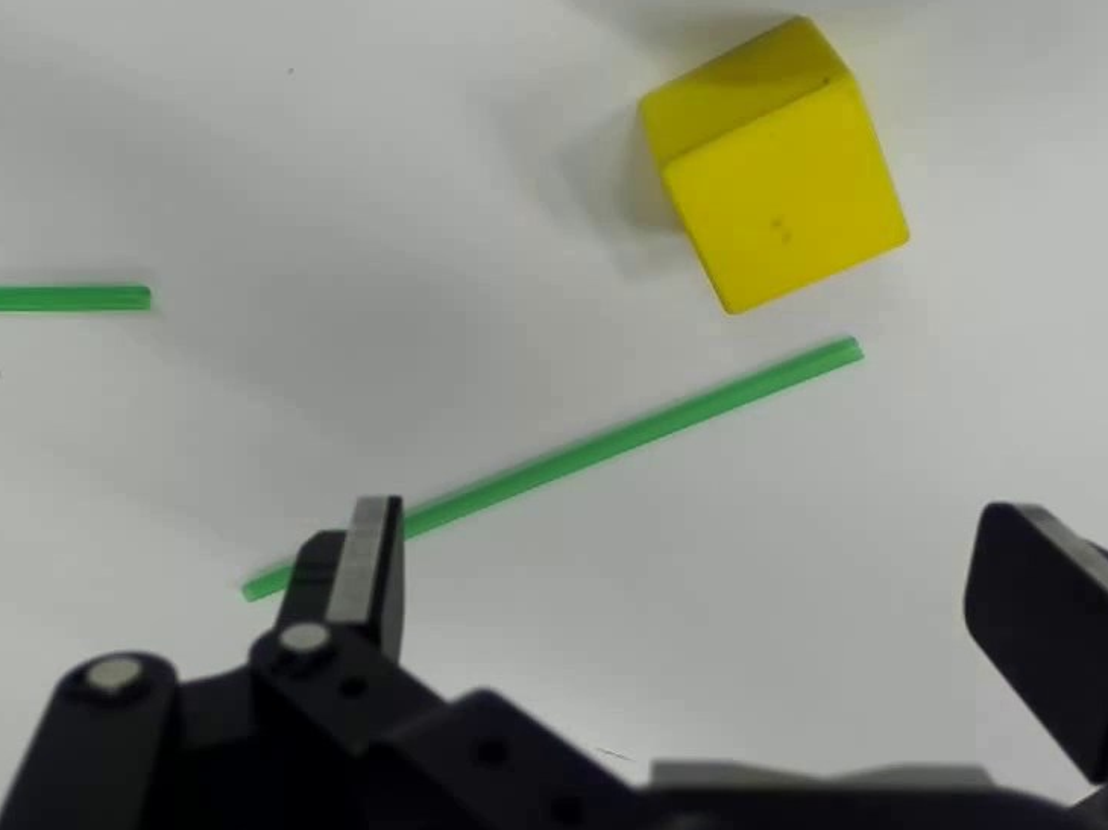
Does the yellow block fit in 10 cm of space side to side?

Yep.

